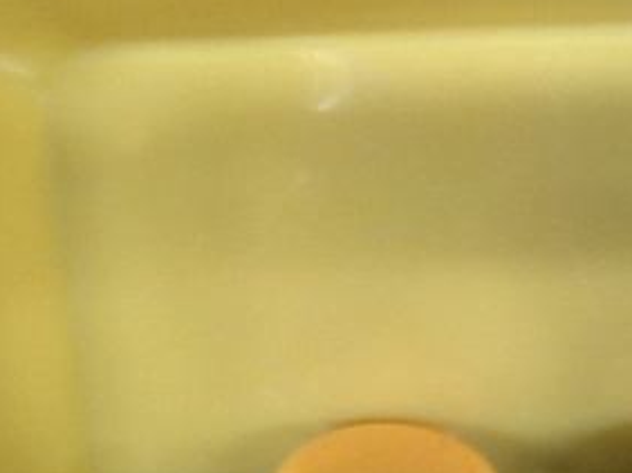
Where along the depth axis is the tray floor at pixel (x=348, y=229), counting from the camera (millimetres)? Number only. 158
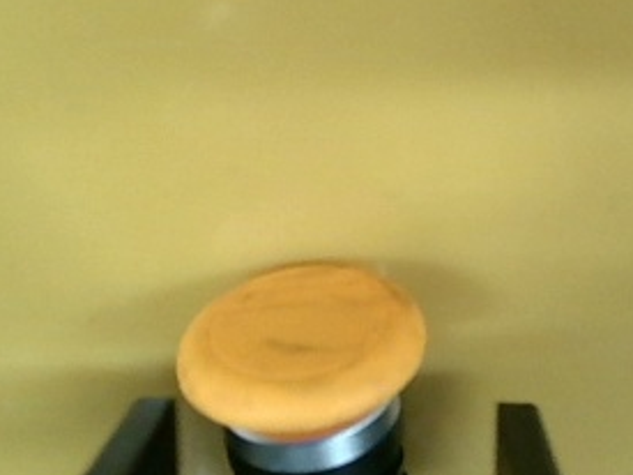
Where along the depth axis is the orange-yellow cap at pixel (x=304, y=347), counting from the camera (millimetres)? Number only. 144
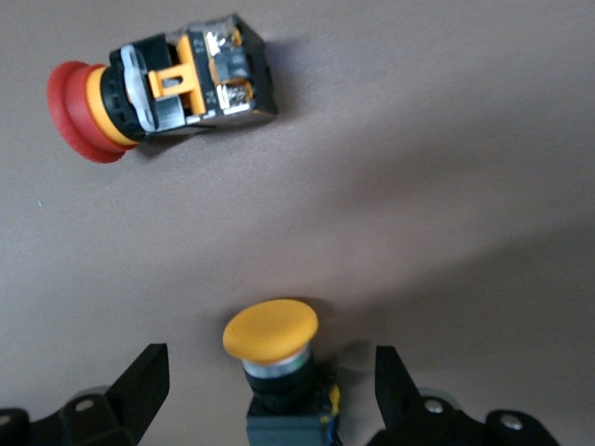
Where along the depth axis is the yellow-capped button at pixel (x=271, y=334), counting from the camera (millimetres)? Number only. 139
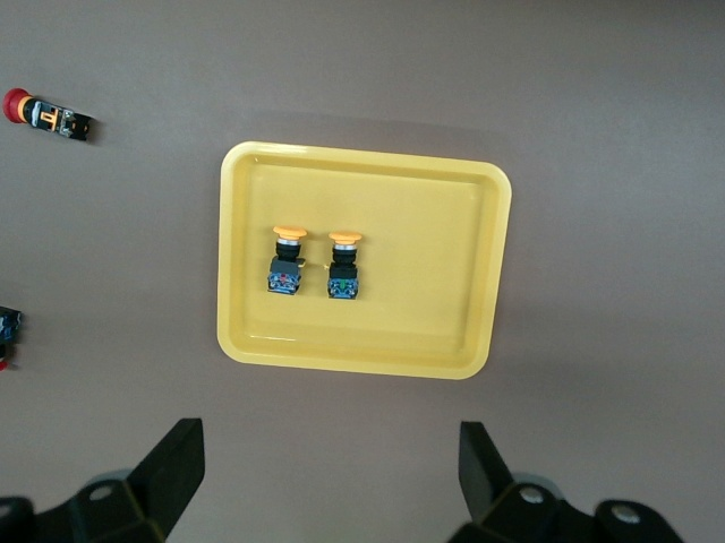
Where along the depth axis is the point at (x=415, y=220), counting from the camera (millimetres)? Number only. 535
